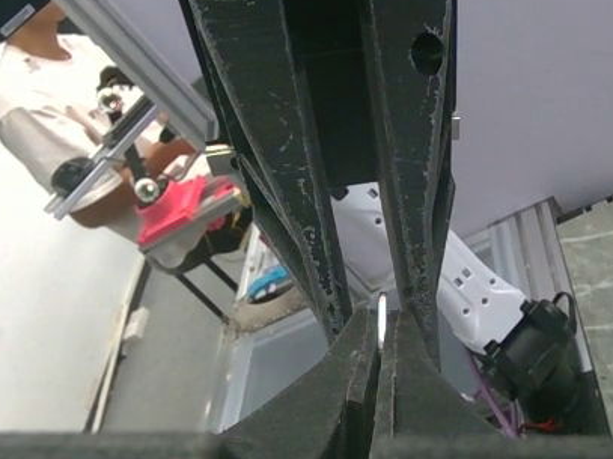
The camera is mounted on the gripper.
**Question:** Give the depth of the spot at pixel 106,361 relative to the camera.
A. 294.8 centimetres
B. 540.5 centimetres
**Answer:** A

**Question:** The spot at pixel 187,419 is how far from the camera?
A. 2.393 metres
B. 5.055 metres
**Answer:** A

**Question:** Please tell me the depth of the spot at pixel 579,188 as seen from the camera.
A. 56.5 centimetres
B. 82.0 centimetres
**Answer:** B

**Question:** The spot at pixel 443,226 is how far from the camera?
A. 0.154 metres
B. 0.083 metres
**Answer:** A

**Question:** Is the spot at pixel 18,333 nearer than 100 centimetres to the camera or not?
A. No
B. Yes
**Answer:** A

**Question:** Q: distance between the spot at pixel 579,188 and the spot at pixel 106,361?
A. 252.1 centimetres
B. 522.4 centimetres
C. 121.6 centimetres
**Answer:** A

